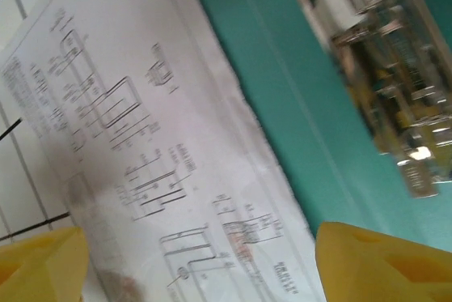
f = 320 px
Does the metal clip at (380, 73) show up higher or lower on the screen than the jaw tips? The metal clip at (380, 73) is higher in the 2D image.
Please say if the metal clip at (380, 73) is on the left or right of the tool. Pretty sure it's right.
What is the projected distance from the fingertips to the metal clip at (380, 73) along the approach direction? Around 0.05 m forward.
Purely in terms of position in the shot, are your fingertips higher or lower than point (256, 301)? The fingertips are higher in the shot.
